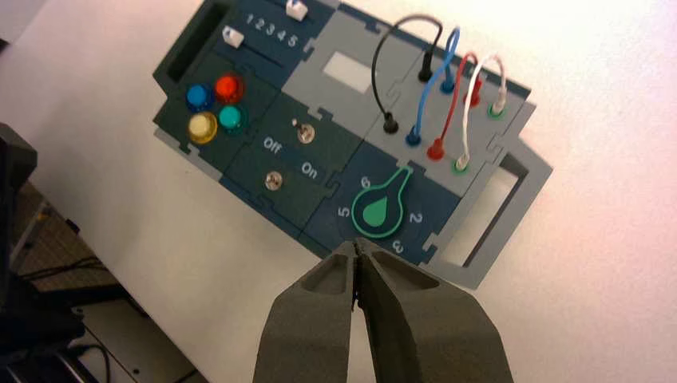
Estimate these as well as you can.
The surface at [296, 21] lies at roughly 34.3 cm from the camera.
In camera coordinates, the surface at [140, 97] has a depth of 48.0 cm.
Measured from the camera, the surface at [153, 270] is 42.6 cm away.
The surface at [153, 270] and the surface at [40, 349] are 15.2 cm apart.
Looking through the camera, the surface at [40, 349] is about 40.2 cm away.
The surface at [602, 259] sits 31.6 cm from the camera.
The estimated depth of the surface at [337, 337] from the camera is 7.0 cm.
